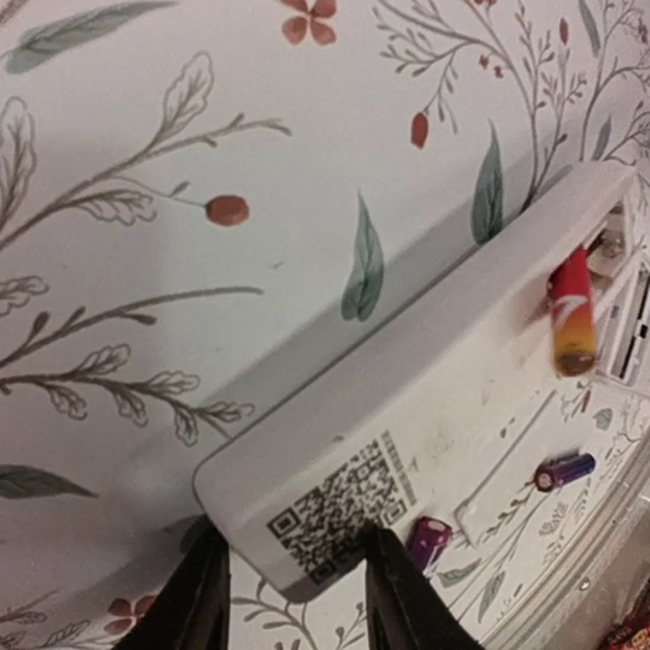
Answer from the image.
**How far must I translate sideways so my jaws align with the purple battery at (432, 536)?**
40 millimetres to the right.

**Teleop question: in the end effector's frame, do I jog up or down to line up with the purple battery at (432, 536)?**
Down.

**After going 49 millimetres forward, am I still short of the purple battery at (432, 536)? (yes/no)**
No.

